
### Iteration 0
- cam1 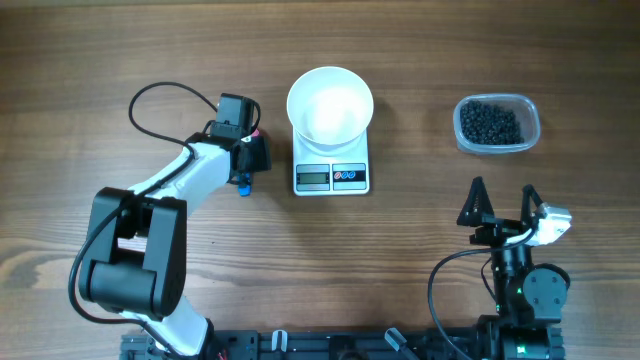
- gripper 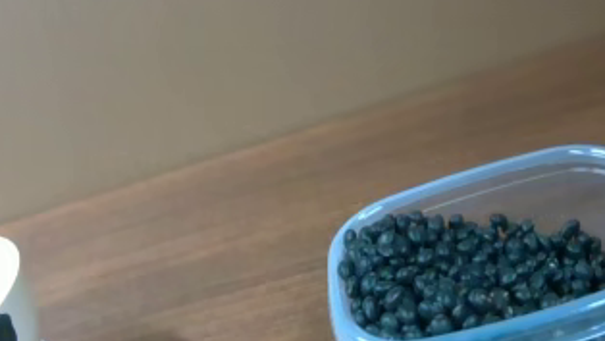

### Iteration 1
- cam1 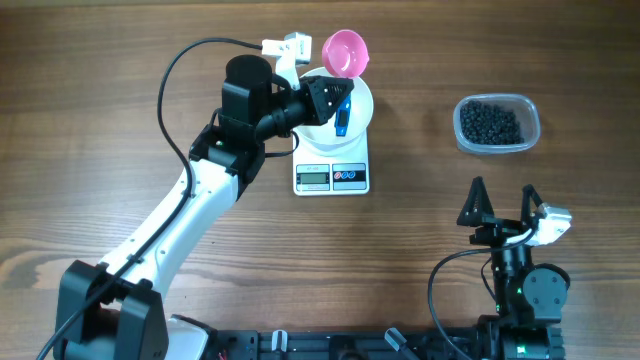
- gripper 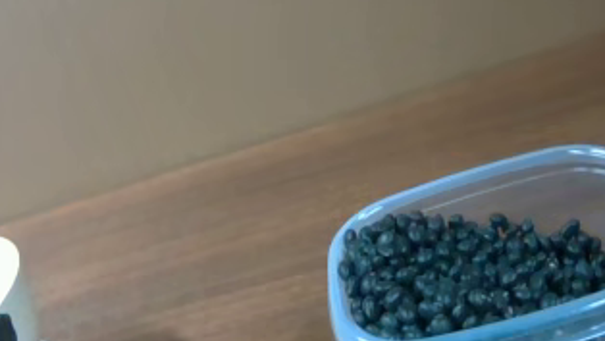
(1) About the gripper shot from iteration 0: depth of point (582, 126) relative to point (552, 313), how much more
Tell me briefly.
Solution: Approximately 23.7 cm.
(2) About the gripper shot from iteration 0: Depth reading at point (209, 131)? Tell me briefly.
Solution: About 65.1 cm from the camera.
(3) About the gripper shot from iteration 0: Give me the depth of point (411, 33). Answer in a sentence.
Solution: It's 59.6 cm away.
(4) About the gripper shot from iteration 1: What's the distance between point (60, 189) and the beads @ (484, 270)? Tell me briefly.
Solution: ~52.3 cm
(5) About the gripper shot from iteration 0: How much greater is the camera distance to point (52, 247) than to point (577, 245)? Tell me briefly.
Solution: 30.1 cm behind.
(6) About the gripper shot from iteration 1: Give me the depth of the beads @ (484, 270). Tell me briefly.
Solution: Roughly 29.2 cm from the viewpoint.
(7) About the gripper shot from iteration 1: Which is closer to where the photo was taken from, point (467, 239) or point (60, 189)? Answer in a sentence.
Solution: That would be point (467, 239).
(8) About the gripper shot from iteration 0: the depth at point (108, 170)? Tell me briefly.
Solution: Looks like 67.4 cm.
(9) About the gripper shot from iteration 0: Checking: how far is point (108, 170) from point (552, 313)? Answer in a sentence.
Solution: My estimate is 53.3 cm.
